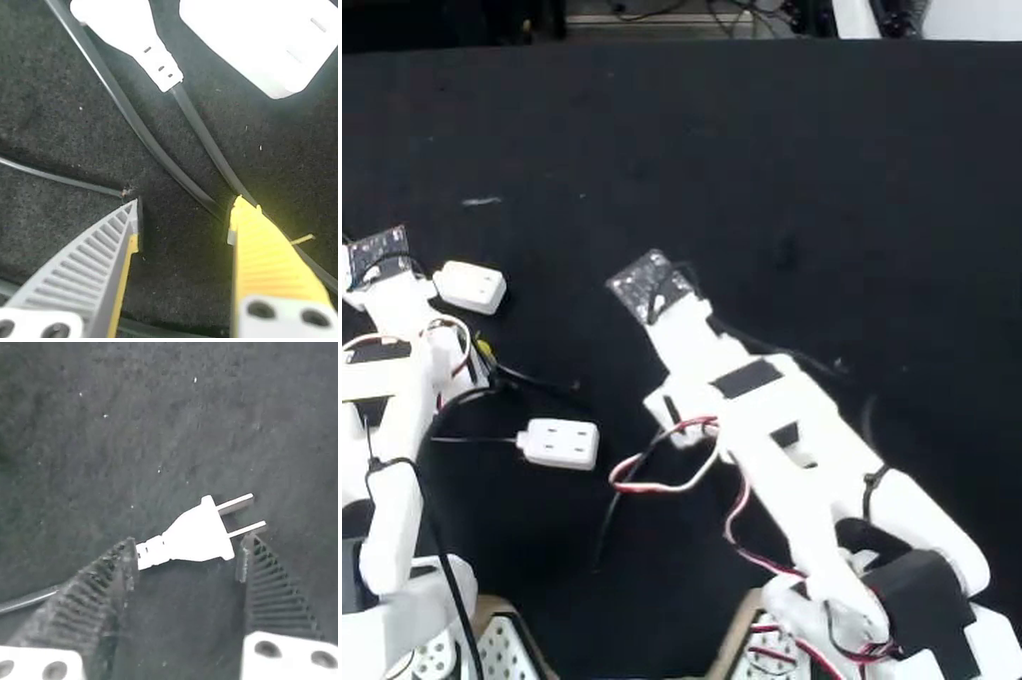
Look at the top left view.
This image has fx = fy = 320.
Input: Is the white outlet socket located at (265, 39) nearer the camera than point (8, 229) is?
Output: yes
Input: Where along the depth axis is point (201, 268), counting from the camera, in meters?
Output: It's roughly 0.127 m from the lens.
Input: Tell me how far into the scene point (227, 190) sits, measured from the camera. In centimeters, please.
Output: The depth is 12.2 cm.
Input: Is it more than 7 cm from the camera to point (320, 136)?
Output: yes
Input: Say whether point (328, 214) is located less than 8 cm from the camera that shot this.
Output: no
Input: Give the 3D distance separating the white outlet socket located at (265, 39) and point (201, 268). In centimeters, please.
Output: Close to 8.6 cm.
